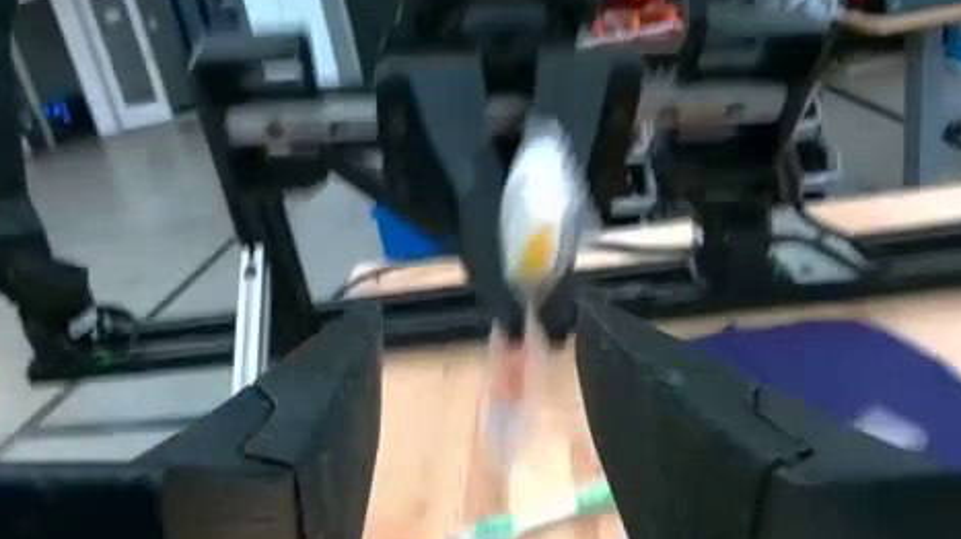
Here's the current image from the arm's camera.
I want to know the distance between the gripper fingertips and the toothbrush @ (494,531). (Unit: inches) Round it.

11 in.

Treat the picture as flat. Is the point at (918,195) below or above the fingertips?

Above.

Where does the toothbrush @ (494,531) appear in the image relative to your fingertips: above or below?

Below.

